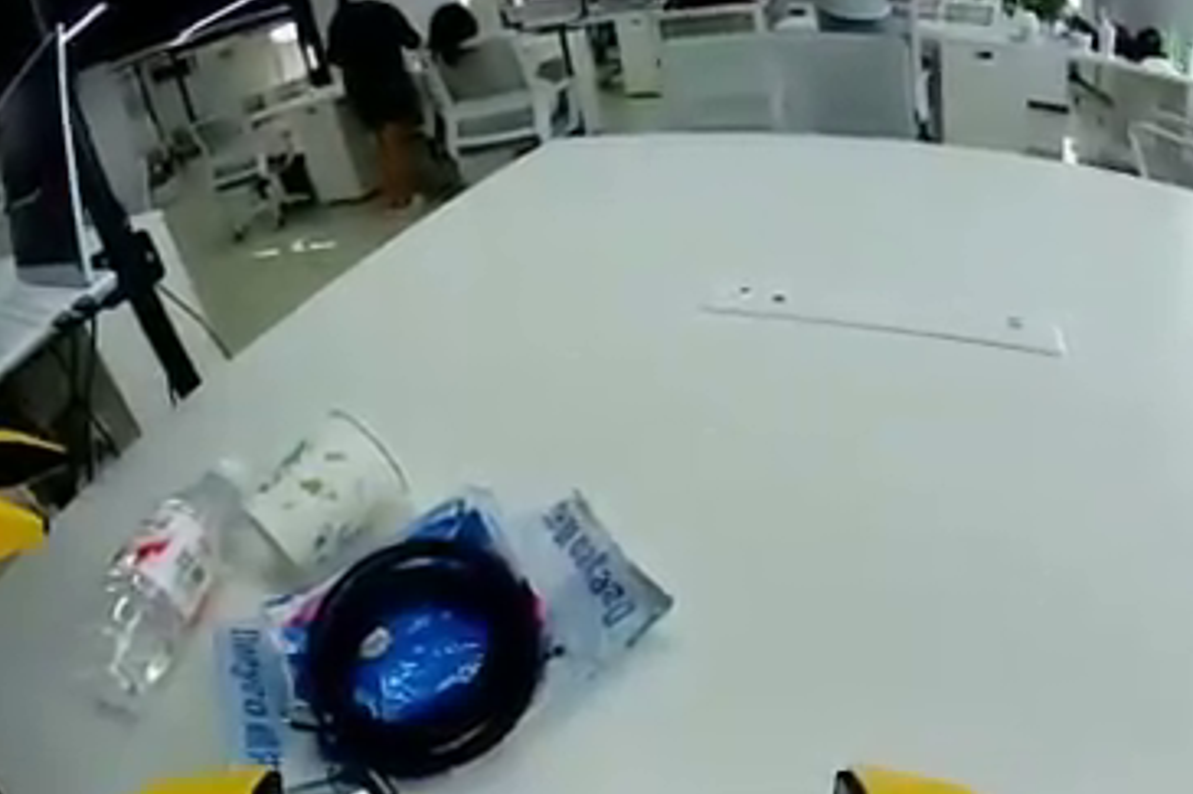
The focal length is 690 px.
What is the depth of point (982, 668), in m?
0.25
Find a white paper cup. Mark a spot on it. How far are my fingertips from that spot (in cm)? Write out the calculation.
Where the fingertips would meet: at (596, 752), depth: about 12.8 cm
White paper cup: at (335, 488), depth: about 37.0 cm
Ahead = object depth - fingertip depth = 37.0 - 12.8 = 24.2 cm
Right of the fingertips: about -12.4 cm
Down from the fingertips: about -4.5 cm
Straight-line distance = sqrt(ahead^2 + right^2 + down^2) = sqrt(24.2^2 + (-12.4)^2 + (-4.5)^2) = 27.6 cm
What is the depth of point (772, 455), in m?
0.39
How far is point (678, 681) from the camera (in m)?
0.29
